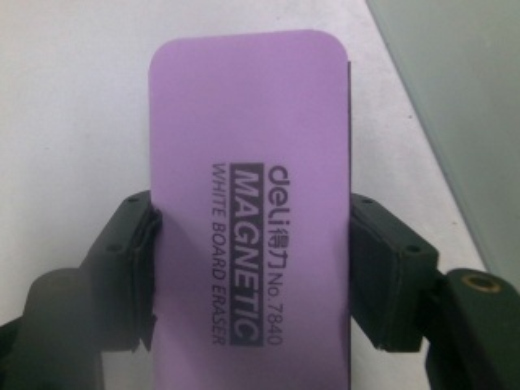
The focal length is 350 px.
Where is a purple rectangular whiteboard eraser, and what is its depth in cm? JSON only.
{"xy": [249, 91], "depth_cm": 8.4}
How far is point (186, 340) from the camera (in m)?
0.089
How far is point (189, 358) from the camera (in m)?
0.089
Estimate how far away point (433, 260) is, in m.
0.067
